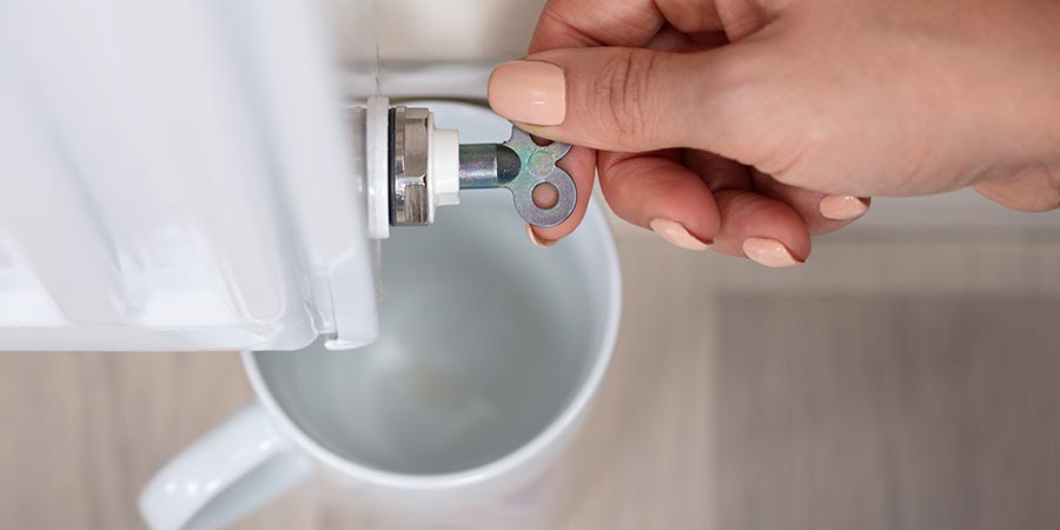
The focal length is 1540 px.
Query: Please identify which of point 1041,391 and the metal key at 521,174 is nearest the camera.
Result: It looks like the metal key at 521,174 is nearer.
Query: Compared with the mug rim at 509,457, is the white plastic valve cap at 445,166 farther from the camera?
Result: no
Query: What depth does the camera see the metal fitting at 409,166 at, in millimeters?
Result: The depth is 318 mm.
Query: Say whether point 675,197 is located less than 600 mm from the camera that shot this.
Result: yes
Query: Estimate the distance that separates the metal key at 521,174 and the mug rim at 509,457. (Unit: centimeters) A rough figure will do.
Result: roughly 9 cm
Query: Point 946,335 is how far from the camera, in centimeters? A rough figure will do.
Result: Roughly 57 cm.
